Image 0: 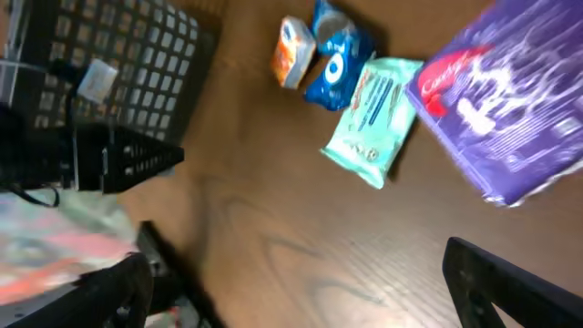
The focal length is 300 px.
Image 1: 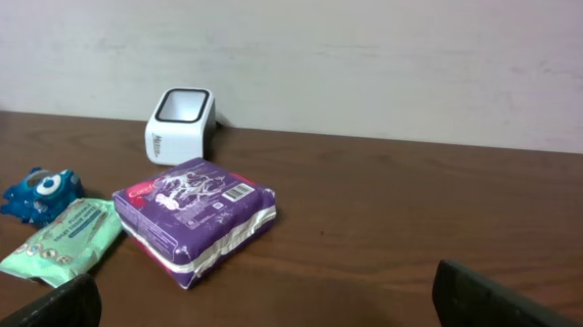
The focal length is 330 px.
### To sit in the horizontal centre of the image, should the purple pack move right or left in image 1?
right

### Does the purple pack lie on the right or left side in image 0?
right

